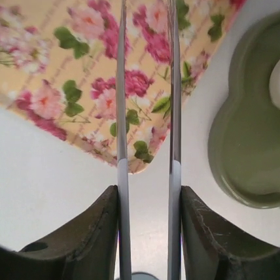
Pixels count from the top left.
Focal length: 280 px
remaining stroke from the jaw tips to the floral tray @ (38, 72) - 16 cm
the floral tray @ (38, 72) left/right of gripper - Left
